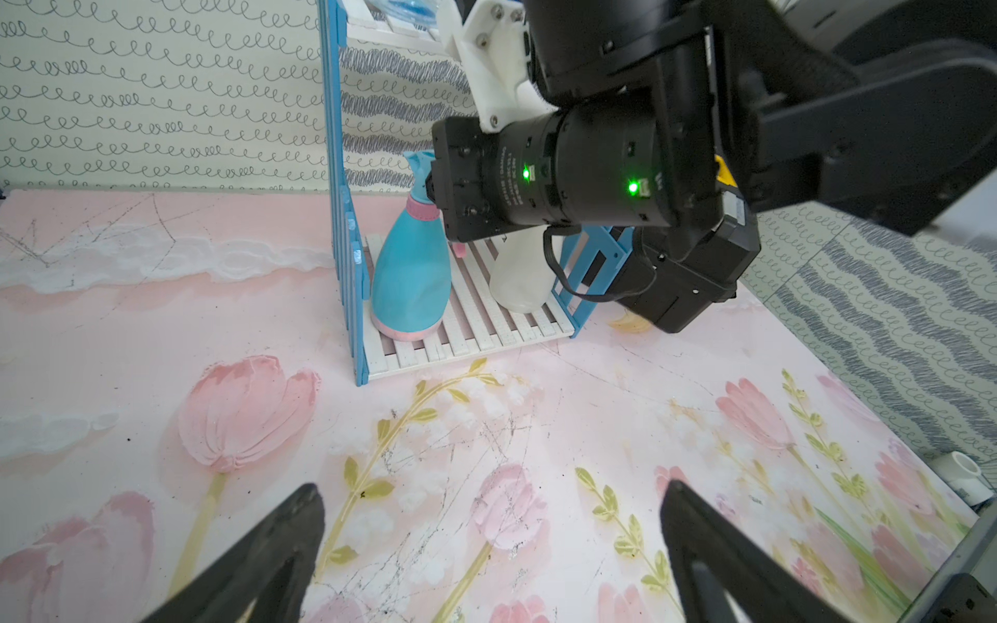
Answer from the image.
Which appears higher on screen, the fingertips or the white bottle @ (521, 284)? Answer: the white bottle @ (521, 284)
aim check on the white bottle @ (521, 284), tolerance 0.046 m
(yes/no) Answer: no
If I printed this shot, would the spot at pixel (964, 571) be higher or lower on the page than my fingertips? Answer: lower
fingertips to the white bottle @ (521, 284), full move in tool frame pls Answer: right 0.037 m, down 0.090 m, forward 0.340 m
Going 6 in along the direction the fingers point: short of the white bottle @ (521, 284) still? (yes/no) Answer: yes
